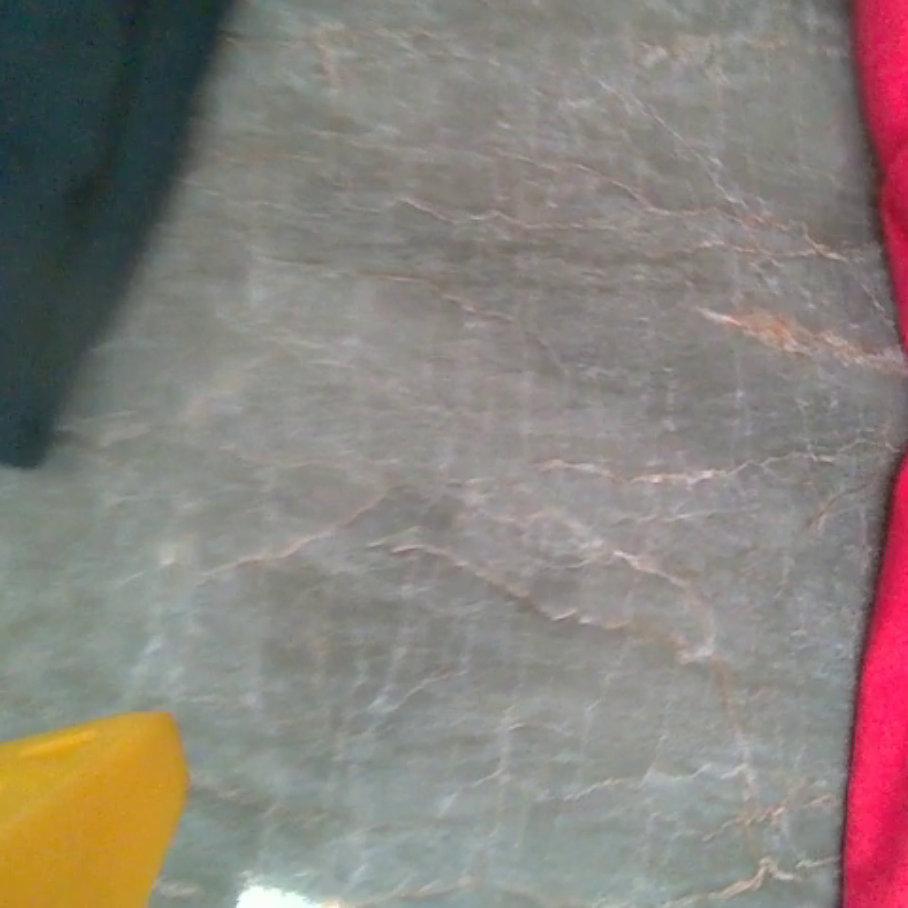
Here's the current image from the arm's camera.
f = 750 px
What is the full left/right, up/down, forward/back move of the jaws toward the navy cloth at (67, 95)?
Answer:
Left 11.6 cm, then up 7.3 cm, then forward 12.7 cm.
